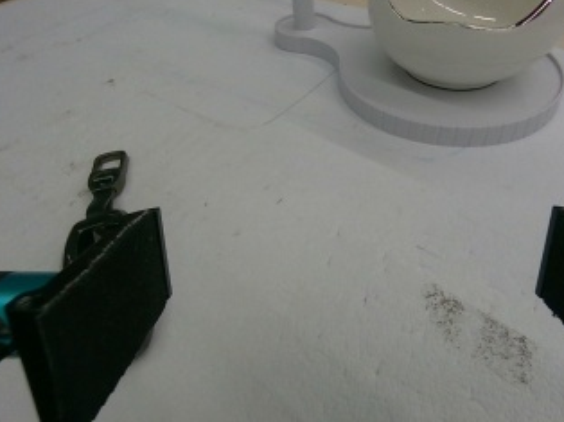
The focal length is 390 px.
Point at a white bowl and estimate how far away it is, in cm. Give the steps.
Location: (462, 38)
Edges: (378, 40), (557, 40)
Size in the image = 557 - 378 = 179 px
Real size: about 10.9 cm
Depth = focal length * real size / size in the image = 390 * 10.9 / 179 = 23.7 cm
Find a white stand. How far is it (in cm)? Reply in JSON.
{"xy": [489, 115], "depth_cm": 26.0}
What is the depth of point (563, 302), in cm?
8.6
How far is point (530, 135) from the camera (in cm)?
26.2
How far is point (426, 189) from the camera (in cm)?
23.3
